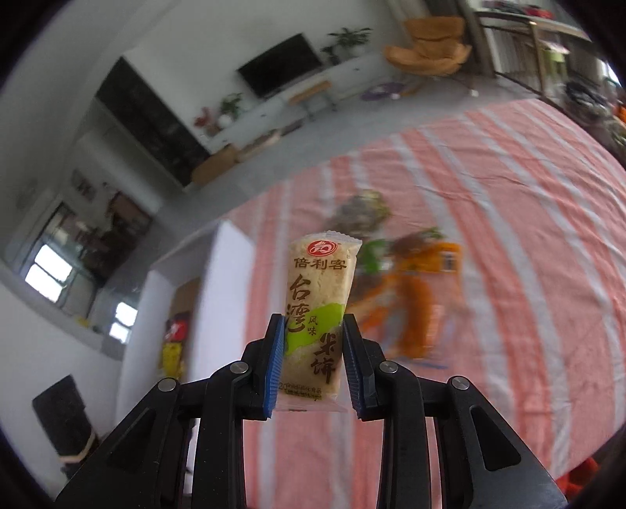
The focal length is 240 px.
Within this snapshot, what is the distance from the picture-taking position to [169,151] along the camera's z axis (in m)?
2.75

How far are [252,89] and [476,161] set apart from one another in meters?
2.88

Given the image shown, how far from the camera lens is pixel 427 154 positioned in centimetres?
41.5

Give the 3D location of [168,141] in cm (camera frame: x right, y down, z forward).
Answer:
(-197.5, -162.7, 263.3)

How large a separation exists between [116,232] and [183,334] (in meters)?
4.31

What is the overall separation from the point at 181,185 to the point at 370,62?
3076mm

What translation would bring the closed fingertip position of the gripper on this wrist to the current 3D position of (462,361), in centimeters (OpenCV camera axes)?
(16.8, 7.7, 8.1)

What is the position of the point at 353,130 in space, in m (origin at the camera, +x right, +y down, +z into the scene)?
(0.354, -1.043, 1.738)

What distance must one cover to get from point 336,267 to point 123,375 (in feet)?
1.90

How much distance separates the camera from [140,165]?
349.8 centimetres

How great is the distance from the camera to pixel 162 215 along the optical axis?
3.41 m

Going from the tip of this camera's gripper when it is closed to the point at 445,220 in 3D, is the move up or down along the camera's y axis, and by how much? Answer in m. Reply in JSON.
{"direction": "up", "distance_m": 0.095}

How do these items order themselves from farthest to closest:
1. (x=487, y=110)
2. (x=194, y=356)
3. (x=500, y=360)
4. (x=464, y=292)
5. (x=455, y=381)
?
(x=487, y=110) > (x=194, y=356) > (x=464, y=292) > (x=500, y=360) > (x=455, y=381)

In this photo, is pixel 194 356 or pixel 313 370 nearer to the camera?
pixel 313 370

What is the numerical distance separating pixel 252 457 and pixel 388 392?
324 mm

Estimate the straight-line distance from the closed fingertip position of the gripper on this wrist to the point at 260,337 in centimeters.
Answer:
27.2

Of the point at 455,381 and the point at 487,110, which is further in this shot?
the point at 487,110

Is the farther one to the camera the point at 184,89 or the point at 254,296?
the point at 184,89

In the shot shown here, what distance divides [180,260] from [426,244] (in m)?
0.53

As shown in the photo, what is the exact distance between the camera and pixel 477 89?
1.26 metres

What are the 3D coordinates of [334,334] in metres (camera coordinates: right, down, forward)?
(0.011, 0.035, 0.107)

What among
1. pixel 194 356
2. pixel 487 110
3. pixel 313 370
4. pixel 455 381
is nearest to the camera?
pixel 455 381

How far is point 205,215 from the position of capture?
2318 millimetres

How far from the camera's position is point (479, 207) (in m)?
0.30

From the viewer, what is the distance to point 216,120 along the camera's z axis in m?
2.59

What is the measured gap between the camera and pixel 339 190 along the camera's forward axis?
0.48 metres

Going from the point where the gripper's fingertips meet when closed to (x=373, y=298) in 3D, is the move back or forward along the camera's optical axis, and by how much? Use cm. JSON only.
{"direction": "forward", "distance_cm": 17.8}
